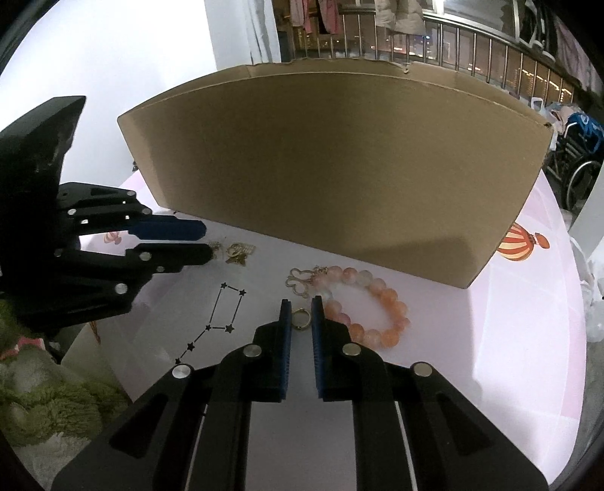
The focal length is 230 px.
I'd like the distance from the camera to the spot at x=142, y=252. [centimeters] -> about 11.9 cm
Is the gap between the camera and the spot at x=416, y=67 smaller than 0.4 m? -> yep
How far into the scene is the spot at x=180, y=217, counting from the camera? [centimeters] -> about 20.6 cm
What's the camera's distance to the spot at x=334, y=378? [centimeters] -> about 6.7 cm
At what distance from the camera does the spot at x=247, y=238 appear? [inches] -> about 6.9 in
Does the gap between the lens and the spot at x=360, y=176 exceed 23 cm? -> nope
